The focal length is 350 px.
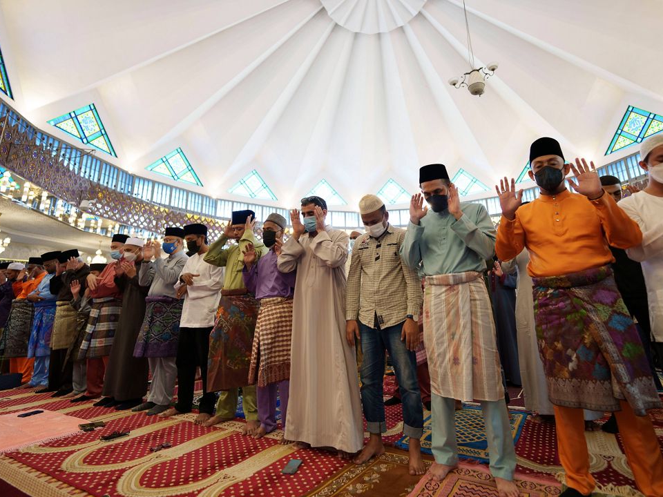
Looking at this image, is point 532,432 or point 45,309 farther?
point 45,309

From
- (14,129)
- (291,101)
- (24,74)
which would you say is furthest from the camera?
(291,101)

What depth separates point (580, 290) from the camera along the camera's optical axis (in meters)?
1.34

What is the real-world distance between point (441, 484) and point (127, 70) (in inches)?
607

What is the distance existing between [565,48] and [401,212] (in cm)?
1025

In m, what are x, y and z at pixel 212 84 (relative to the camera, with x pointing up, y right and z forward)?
(6.77, -4.85, 14.79)

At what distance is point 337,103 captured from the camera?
17.3 meters

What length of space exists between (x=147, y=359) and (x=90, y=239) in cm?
1006

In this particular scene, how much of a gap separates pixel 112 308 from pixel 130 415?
3.78 ft

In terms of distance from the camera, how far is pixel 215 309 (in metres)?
2.99

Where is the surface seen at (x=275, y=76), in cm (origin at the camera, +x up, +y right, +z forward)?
(764, -244, 1575)

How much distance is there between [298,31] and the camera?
14723 millimetres

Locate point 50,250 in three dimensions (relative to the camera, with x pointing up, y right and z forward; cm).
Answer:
(-5, -932, 1235)

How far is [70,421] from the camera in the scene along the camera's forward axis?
8.97 feet

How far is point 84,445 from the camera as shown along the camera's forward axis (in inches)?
88.2

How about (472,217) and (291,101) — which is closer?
(472,217)

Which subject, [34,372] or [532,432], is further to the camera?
[34,372]

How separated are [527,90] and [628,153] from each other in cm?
446

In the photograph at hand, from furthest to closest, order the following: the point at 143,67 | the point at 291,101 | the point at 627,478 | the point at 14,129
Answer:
the point at 291,101, the point at 143,67, the point at 14,129, the point at 627,478

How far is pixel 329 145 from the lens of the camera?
1928 cm

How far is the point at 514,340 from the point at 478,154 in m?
15.9

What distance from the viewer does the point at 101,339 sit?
351 centimetres

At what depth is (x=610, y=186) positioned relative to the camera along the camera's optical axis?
2.33 meters
